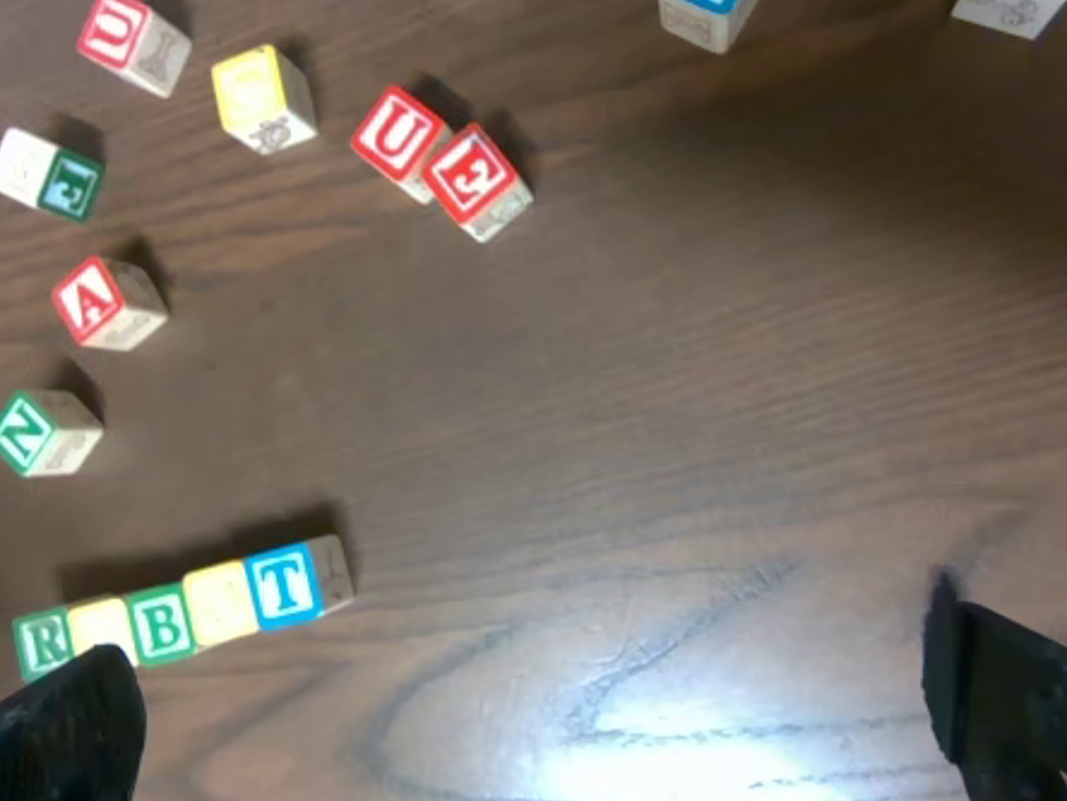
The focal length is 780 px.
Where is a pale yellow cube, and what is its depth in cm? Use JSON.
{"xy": [222, 612], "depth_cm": 31.6}
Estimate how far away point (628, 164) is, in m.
0.317
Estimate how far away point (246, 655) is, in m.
0.350
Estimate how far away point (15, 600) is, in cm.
38.0
